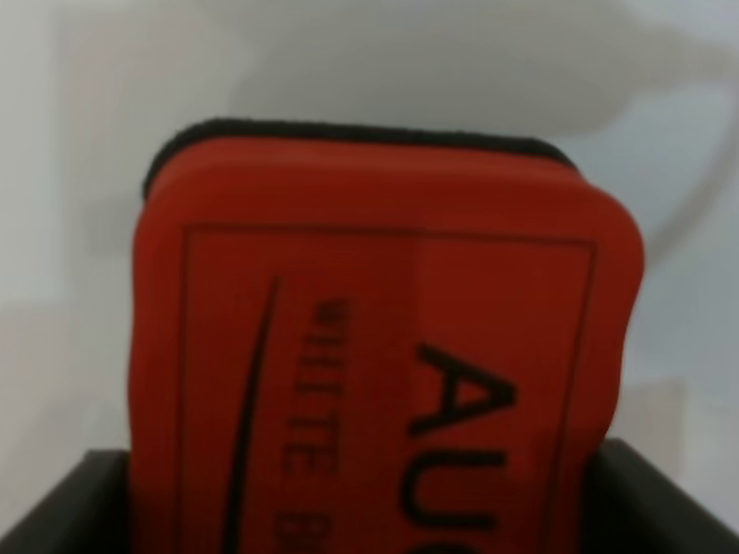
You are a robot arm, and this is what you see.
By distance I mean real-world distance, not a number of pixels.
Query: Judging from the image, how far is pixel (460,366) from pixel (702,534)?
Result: Approx. 30 millimeters
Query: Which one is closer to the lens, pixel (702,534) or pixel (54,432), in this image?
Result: Pixel (702,534)
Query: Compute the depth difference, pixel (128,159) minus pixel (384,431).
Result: Approx. 68 millimeters
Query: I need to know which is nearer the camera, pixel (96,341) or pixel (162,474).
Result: Pixel (162,474)
